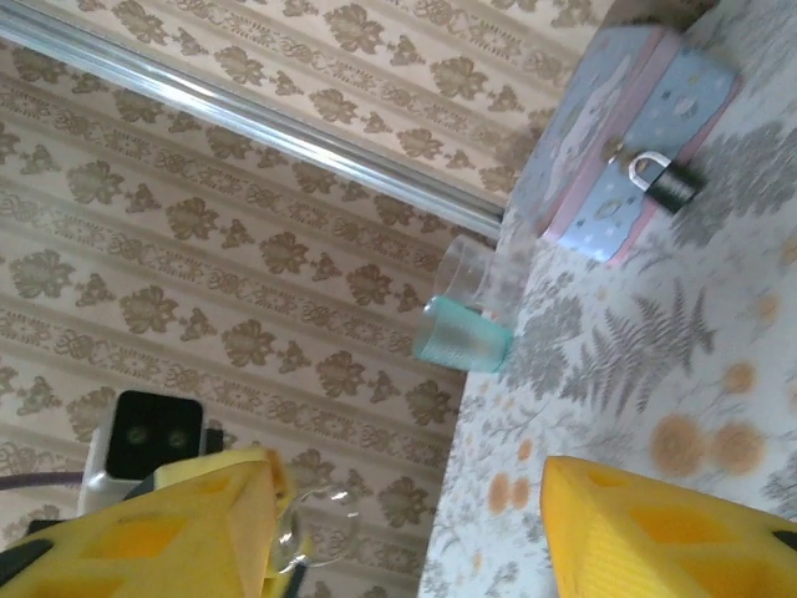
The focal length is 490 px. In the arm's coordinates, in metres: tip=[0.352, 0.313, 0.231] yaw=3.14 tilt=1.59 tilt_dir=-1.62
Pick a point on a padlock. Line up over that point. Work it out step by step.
Padlock: at (676, 186)
Where the gripper would land: right of the image
Offset right in the image ≈ 0.088 m, after correcting for the viewing angle (in raw pixels, the point is left of the landing spot)
Offset up in the image ≈ 0.288 m
Image right, in the arm's axes = (cos(yaw), sin(yaw)) = (cos(3.14), sin(3.14)) = (-1.000, 0.002)
Image up, in the arm's axes = (-sin(yaw), cos(yaw)) = (-0.002, -1.000)
Move = offset right × image right + offset up × image up = 0.088 × (-1.000, 0.002) + 0.288 × (-0.002, -1.000) = (-0.089, -0.288) m
Target = tip + move = (0.352, 0.313) + (-0.089, -0.288) = (0.263, 0.025) m
Distance to move = √((-0.089)² + (-0.288)²) = 0.301 m
Lined up before the move (within 0.02 m)? 0.301 ≥ 0.02, so no
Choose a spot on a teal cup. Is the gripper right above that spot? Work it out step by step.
Teal cup: at (457, 339)
Where the gripper would land: right of the image
Offset right in the image ≈ -0.140 m
Offset up in the image ≈ 0.408 m
Image right, in the arm's axes = (cos(yaw), sin(yaw)) = (cos(3.14), sin(3.14)) = (-1.000, 0.002)
Image up, in the arm's axes = (-sin(yaw), cos(yaw)) = (-0.002, -1.000)
Move = offset right × image right + offset up × image up = -0.140 × (-1.000, 0.002) + 0.408 × (-0.002, -1.000) = (0.139, -0.408) m
Target = tip + move = (0.352, 0.313) + (0.139, -0.408) = (0.491, -0.095) m
Distance to move = √(0.139² + (-0.408)²) = 0.431 m
Lined up (within 0.02 m)? 0.431 ≥ 0.02, so no
